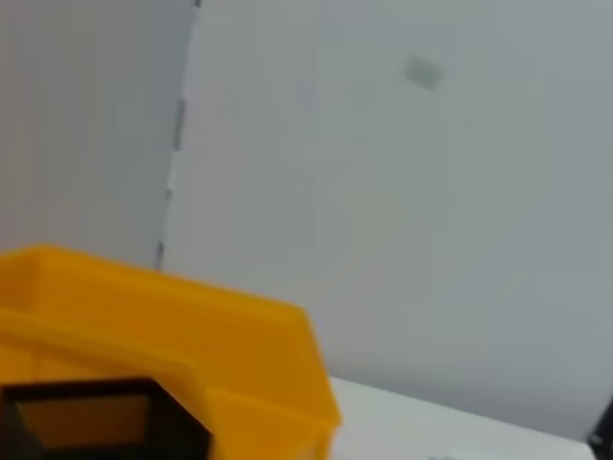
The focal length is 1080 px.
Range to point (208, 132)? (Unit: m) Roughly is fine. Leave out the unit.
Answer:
0.91
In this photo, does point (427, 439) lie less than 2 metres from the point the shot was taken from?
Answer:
Yes.
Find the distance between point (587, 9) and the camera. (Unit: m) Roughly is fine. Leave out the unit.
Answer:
0.83
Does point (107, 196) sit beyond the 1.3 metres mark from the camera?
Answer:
No.
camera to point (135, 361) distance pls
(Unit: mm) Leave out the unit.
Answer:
511
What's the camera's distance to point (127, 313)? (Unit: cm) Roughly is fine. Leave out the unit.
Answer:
66
